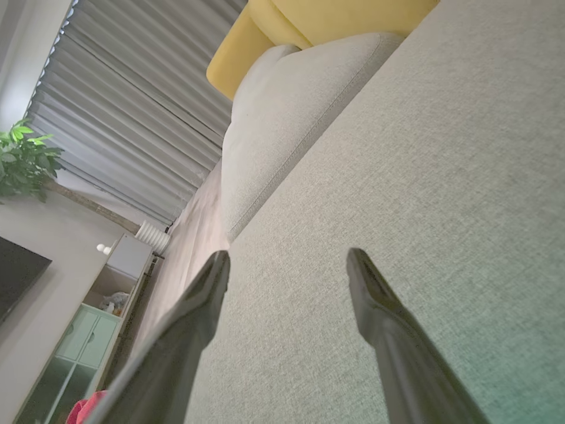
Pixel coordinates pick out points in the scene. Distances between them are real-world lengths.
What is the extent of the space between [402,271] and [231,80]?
2.825m

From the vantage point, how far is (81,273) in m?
2.678

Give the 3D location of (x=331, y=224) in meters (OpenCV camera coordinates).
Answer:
(0.040, 0.011, 0.240)

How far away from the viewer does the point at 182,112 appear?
136.54 inches

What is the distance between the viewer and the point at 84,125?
340.1cm

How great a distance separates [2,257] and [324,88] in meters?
2.874

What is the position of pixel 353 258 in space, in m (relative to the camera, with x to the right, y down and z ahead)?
(0.024, 0.016, 0.097)

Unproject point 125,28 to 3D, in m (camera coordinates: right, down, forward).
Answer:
(-1.608, -1.873, 3.054)

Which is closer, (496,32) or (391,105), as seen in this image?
(496,32)

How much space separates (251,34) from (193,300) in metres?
2.794

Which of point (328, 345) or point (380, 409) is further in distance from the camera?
point (328, 345)

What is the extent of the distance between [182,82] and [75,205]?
72.25 inches

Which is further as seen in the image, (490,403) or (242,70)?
(242,70)

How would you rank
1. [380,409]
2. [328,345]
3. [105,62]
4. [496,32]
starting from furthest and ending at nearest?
1. [105,62]
2. [496,32]
3. [328,345]
4. [380,409]

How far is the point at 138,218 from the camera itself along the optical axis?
12.446 ft

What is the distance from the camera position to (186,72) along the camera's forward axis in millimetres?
3297

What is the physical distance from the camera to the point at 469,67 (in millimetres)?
219

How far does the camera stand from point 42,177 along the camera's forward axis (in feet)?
9.635

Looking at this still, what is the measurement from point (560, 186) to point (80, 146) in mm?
4276

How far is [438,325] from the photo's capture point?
0.133 metres

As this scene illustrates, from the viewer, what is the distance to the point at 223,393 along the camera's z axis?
8.93 inches

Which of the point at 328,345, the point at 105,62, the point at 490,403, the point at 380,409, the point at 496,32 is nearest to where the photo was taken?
the point at 490,403

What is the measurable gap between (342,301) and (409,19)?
56.2 cm
